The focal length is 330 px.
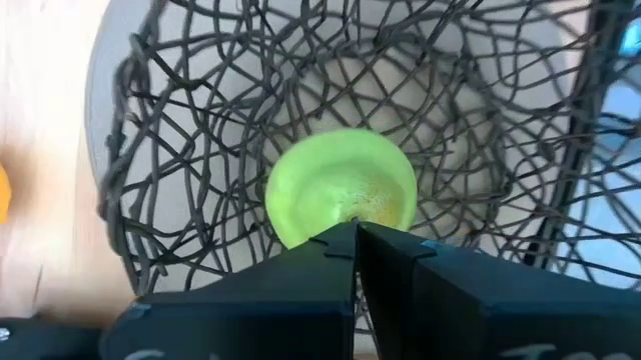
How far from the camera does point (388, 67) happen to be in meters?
0.245

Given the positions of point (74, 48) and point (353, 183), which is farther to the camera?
point (74, 48)

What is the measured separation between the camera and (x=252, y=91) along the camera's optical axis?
241 mm

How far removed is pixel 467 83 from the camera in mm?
254

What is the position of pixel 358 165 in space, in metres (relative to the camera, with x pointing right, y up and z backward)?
(0.014, 0.007, -0.132)

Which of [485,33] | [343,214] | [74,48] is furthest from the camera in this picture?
[485,33]

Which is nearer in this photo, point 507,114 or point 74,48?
point 74,48

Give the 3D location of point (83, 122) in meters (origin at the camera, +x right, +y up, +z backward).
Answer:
(-0.172, 0.044, -0.231)

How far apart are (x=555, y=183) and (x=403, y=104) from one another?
0.496 ft

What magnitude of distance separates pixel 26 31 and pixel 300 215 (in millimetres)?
238

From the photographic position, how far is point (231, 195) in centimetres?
25.2

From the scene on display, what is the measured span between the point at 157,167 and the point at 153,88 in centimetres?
5.8

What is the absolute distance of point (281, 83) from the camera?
242 millimetres

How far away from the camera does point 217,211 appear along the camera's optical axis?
0.833 feet

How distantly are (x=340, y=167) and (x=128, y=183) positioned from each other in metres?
0.189

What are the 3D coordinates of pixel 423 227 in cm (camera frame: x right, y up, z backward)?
(8.4, -3.7, -27.3)

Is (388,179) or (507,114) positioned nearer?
(388,179)

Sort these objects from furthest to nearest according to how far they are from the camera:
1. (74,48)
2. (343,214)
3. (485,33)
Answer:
(485,33), (74,48), (343,214)

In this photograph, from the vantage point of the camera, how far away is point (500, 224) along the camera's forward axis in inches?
10.90

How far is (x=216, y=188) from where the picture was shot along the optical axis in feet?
0.823

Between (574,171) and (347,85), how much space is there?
0.208 m

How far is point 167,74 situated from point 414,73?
18.2 centimetres

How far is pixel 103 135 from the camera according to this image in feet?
0.767
